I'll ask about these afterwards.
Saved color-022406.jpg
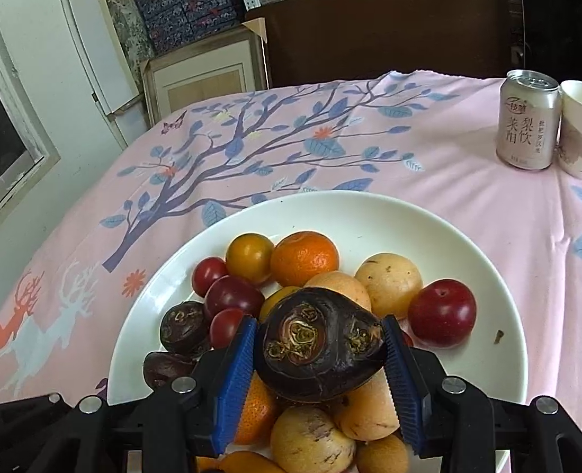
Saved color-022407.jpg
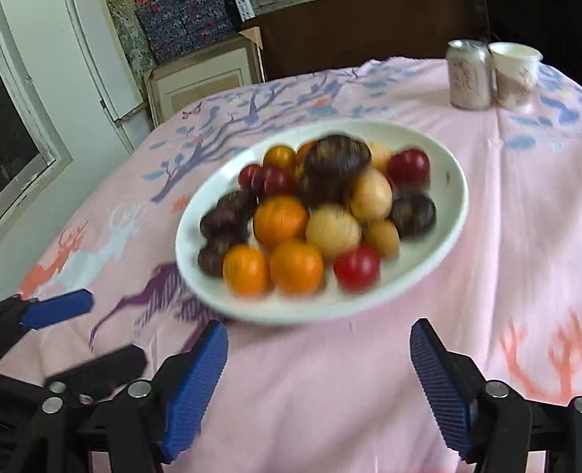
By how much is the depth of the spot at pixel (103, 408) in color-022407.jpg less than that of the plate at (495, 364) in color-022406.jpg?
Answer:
0.067 m
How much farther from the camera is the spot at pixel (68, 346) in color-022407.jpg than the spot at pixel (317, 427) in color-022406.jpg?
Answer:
0.149 m
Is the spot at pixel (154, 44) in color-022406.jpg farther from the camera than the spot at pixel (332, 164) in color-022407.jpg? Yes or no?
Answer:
yes
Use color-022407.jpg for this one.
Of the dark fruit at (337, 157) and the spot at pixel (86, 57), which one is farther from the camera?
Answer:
the spot at pixel (86, 57)
